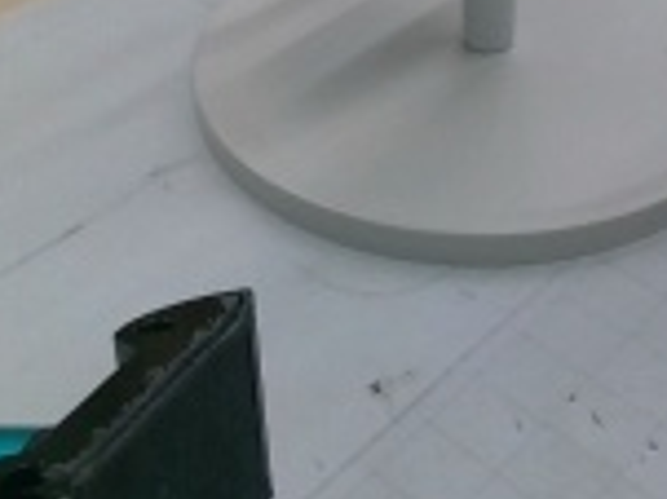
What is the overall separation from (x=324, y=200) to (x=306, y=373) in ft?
0.193

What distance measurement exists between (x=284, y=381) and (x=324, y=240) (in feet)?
0.179

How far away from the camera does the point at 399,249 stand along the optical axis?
29.2cm

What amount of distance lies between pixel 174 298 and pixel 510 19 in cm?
15.3

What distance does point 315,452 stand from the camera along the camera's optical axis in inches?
9.78

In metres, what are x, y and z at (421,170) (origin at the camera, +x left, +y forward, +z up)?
(-0.029, 0.307, 0.025)

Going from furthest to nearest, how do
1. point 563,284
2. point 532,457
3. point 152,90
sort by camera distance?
point 152,90, point 563,284, point 532,457

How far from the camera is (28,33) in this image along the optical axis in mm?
402

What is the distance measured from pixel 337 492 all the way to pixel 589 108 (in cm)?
16.2

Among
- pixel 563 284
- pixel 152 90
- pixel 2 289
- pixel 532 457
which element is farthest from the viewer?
pixel 152 90

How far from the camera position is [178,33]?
1.294 ft

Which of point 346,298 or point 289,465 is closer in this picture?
point 289,465

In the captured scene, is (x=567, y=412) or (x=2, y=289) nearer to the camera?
(x=567, y=412)

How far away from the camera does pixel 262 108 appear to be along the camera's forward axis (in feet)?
1.111

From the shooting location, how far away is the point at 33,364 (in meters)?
0.282

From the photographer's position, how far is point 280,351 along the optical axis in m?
0.274

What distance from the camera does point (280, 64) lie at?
0.356 meters

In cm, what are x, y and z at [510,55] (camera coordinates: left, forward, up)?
(-6.4, 34.6, 7.0)

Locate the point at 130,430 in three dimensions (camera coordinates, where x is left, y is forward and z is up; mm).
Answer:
(15, 78, -14)

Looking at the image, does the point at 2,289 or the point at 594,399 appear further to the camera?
the point at 2,289

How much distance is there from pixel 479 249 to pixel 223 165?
9.4 cm

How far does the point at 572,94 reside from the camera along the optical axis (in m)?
0.327

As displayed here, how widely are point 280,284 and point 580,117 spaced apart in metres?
0.116
